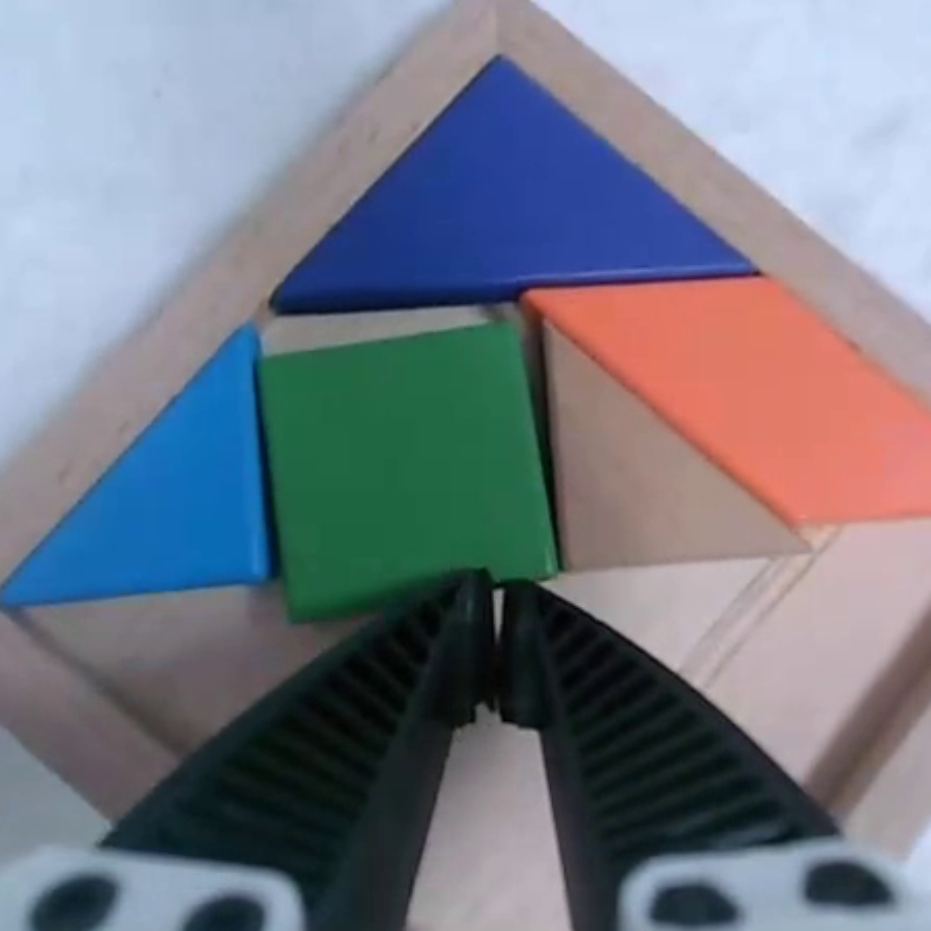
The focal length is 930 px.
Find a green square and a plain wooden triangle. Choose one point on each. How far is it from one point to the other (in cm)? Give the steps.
Green square: pixel (403, 448), depth ≈ 12.1 cm
Plain wooden triangle: pixel (643, 500), depth ≈ 12.4 cm
Gap in the image plane ≈ 3.2 cm
Depth gap = 12.4 - 12.1 = 0.3 cm
Total distance = sqrt(gap in the image plane^2 + depth gap^2) = sqrt(3.2^2 + 0.3^2) = 3.2 cm
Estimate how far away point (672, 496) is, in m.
0.124
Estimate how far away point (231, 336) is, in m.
0.123
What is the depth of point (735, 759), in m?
0.090
